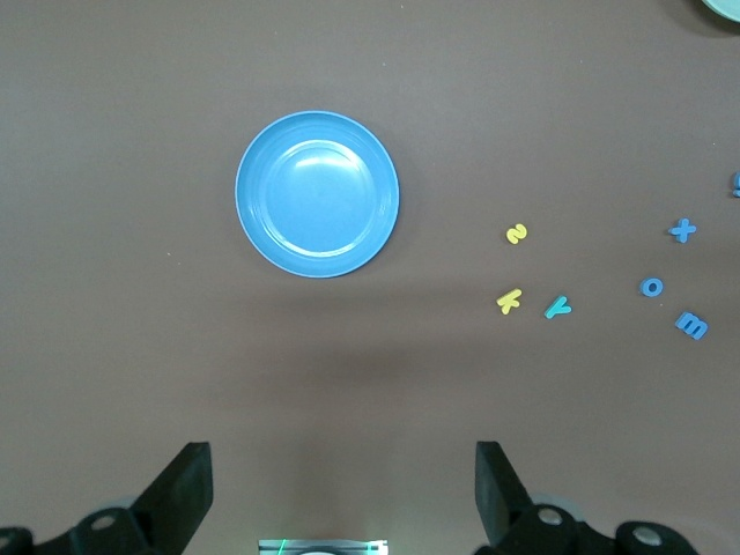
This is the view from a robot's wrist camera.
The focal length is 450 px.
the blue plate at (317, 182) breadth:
19.6 centimeters.
